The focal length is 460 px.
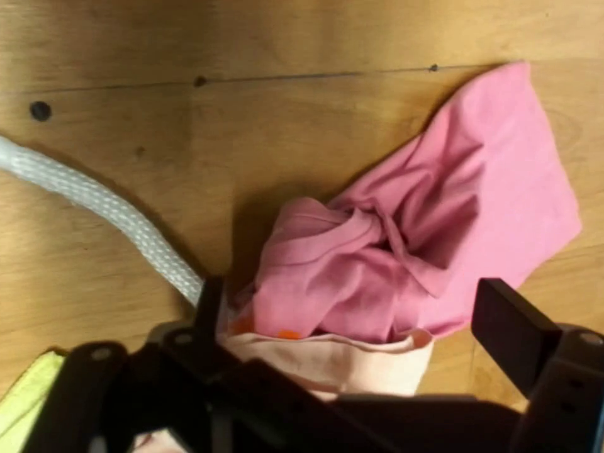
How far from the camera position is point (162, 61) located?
0.731 ft

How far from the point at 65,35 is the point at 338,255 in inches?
6.77

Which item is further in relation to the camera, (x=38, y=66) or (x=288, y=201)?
(x=288, y=201)

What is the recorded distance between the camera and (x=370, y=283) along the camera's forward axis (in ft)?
0.835

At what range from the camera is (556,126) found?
340 mm

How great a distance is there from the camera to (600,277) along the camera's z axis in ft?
1.390

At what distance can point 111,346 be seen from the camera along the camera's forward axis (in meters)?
0.107

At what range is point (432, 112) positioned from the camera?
11.66 inches

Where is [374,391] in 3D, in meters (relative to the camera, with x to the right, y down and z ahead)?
(0.036, 0.083, 0.236)

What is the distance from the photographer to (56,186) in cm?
21.6

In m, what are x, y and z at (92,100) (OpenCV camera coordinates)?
(-0.101, -0.061, 0.216)

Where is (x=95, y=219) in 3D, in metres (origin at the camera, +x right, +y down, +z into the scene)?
(-0.109, -0.003, 0.234)

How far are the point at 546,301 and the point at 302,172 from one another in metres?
0.259

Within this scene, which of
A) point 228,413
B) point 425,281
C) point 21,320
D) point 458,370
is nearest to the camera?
point 228,413

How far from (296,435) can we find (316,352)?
15.4cm

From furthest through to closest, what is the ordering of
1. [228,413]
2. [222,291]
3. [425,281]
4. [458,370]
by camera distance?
[458,370] > [425,281] > [222,291] > [228,413]

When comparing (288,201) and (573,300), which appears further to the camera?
(573,300)

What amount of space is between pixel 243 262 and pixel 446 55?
0.572 ft

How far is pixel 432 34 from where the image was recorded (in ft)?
0.909

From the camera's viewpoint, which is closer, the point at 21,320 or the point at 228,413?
the point at 228,413

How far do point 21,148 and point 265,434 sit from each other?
0.636 feet

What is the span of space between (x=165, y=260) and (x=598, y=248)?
360mm

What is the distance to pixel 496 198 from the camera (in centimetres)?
30.5
